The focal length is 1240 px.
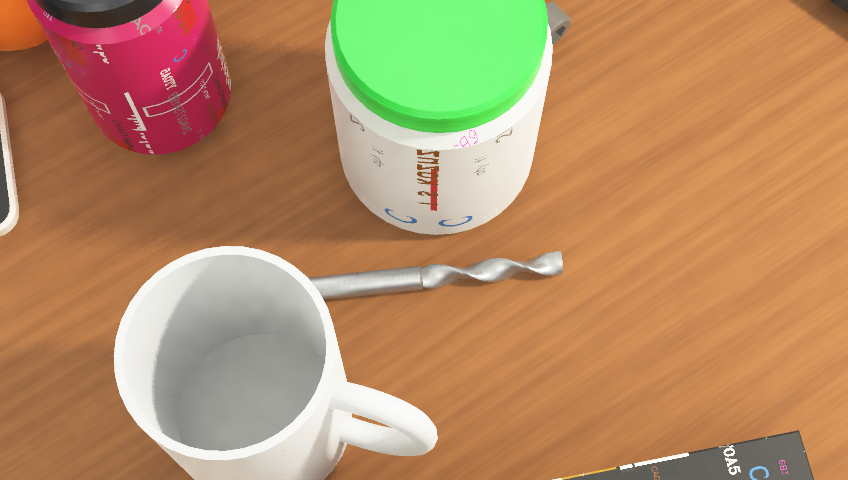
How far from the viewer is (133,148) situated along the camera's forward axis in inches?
20.98

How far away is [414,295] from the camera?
0.52 meters

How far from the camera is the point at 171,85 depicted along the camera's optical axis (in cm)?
48.7

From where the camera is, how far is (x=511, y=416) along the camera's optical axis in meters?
0.50

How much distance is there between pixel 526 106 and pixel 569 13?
135 millimetres

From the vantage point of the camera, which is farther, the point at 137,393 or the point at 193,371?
the point at 193,371

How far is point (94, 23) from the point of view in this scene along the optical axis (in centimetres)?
43.7

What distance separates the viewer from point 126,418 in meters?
0.50

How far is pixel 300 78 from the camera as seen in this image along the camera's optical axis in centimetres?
55.6

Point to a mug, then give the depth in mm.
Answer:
[249, 373], 504 mm

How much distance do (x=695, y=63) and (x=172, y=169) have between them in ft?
0.78

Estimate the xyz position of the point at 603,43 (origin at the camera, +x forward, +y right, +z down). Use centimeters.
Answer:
(56.2, 8.1, -8.9)

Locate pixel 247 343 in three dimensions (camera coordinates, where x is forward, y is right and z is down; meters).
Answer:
(0.508, -0.072, 0.042)

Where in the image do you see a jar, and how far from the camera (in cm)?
(437,105), 42.7 cm

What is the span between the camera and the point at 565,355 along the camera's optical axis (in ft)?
1.68

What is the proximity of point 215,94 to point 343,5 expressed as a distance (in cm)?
10.4

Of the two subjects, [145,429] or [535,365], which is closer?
[145,429]

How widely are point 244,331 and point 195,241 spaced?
50 millimetres

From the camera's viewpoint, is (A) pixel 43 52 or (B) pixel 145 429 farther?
(A) pixel 43 52
